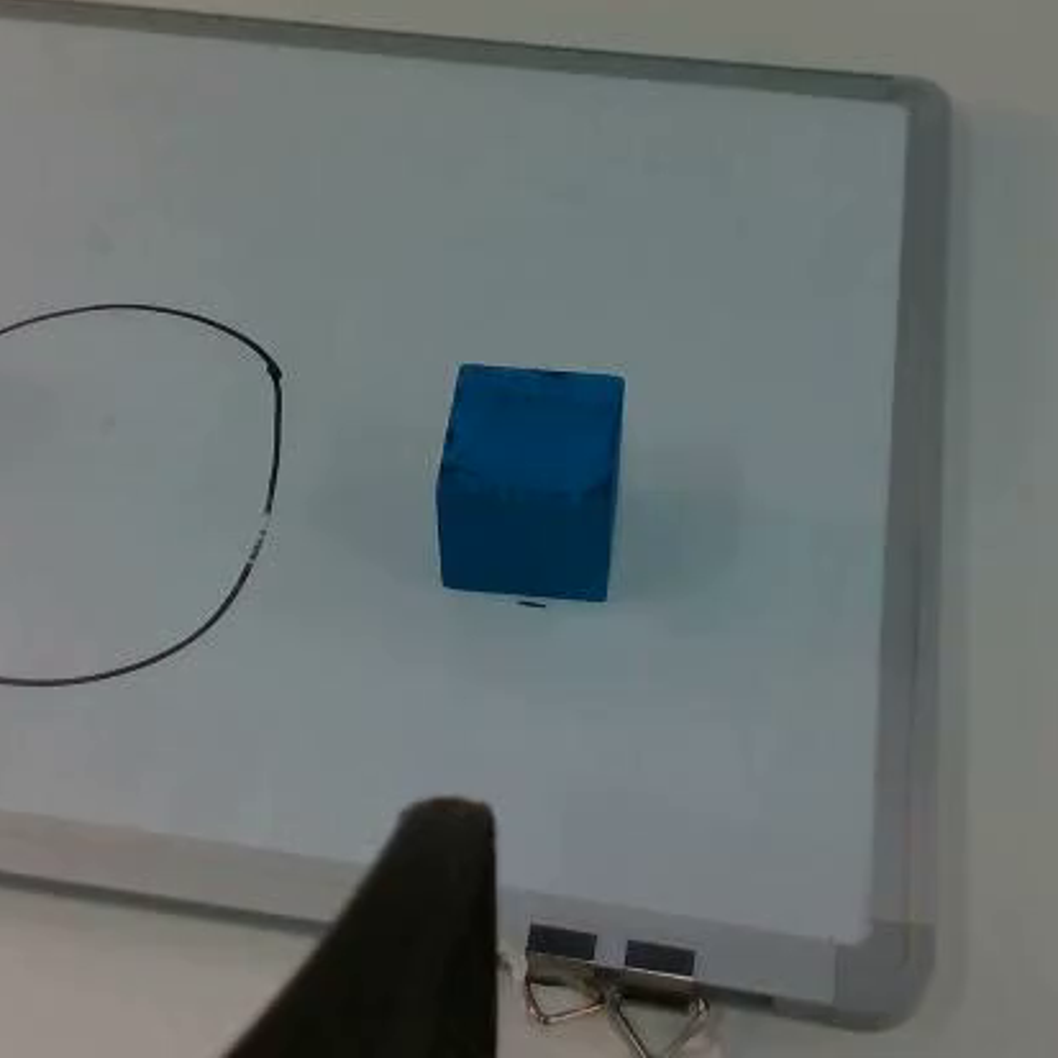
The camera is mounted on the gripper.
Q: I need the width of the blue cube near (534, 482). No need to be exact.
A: 5 cm
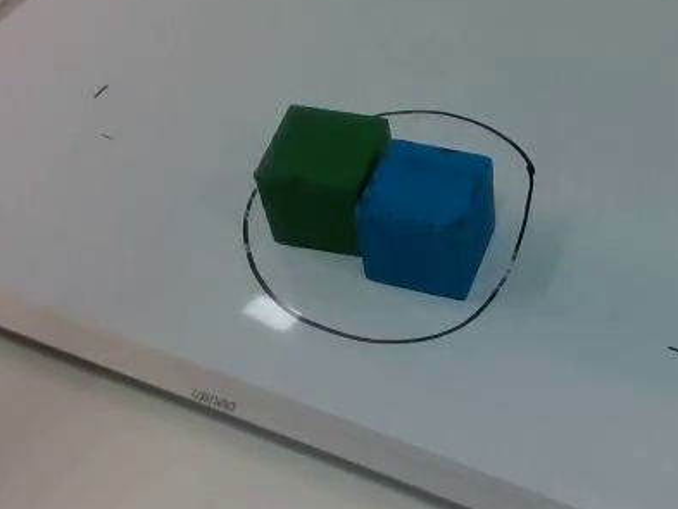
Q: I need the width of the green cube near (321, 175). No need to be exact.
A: 5 cm
